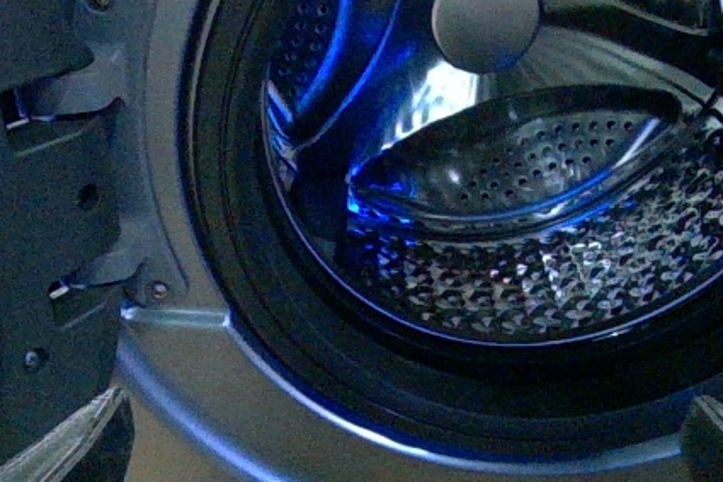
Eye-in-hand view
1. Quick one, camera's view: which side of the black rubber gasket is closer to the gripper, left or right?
Right.
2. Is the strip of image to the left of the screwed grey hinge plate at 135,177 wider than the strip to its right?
No.
